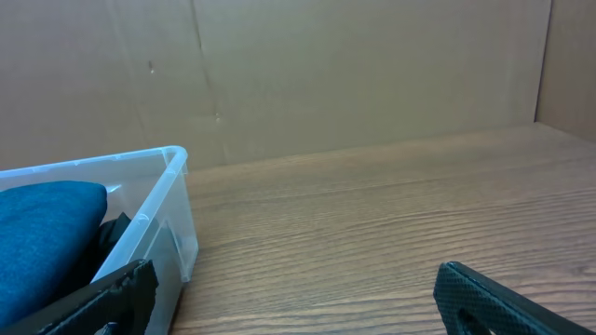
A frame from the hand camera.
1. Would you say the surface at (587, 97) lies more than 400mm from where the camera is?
Yep
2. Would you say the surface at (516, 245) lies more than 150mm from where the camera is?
Yep
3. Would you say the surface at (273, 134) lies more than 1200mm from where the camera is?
Nope
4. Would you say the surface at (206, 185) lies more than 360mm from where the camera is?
Yep
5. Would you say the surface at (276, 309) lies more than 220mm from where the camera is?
Yep
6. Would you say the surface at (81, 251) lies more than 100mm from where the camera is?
Yep
